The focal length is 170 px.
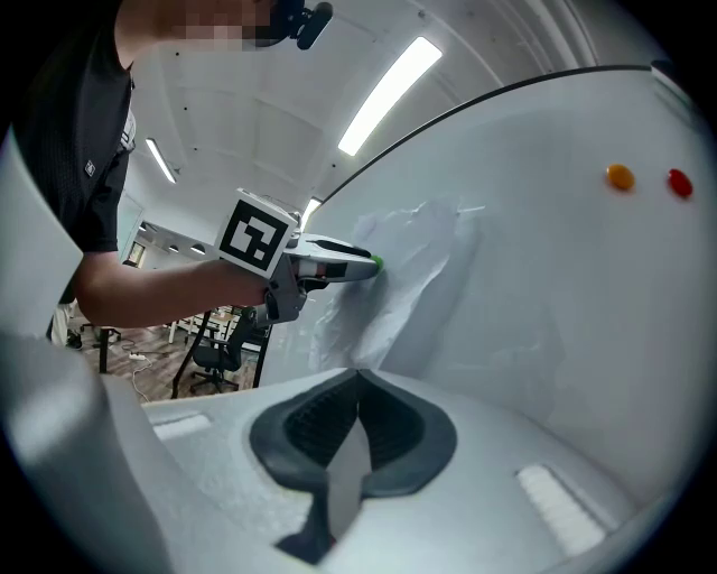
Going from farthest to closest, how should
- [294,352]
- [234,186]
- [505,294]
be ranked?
1. [234,186]
2. [294,352]
3. [505,294]

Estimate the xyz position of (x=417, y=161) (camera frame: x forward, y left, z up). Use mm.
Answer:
(268, -110, 232)

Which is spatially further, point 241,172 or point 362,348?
point 241,172

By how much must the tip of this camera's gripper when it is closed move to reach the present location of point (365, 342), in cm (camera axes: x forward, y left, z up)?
(9.8, -1.6, -1.9)

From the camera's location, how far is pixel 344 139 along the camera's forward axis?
51.70 inches

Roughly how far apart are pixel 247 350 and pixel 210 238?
2.941 m

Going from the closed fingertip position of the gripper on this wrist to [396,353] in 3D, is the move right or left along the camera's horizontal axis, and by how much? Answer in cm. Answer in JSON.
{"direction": "right", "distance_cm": 4.7}

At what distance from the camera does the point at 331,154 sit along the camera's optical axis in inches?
92.11

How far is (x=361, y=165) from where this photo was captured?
2.451 m

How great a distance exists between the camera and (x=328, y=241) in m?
0.244

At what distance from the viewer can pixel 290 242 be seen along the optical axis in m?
0.170

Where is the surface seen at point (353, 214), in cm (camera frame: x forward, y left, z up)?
(38.6, 1.3, 16.8)

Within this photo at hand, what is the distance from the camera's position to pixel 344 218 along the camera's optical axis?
419 millimetres

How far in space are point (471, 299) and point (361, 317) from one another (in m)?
0.142

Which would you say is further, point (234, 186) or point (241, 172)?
point (234, 186)

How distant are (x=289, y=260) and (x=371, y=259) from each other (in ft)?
0.377

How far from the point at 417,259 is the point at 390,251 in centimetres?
5.2

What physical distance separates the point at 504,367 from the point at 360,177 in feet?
1.732

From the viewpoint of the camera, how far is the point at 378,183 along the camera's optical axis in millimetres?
352

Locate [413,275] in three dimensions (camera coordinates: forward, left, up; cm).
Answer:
(19.2, -6.5, 1.1)

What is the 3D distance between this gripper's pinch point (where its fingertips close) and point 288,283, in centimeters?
10.9

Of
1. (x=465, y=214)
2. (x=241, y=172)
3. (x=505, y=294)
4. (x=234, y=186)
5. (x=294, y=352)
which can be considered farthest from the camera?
(x=234, y=186)

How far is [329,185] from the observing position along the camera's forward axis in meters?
3.001

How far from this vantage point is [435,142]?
0.809 feet

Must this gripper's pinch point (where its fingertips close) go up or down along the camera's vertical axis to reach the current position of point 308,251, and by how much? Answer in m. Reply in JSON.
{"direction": "up", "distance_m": 0.090}

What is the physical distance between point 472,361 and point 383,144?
9.280 feet

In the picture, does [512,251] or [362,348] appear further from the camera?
[362,348]
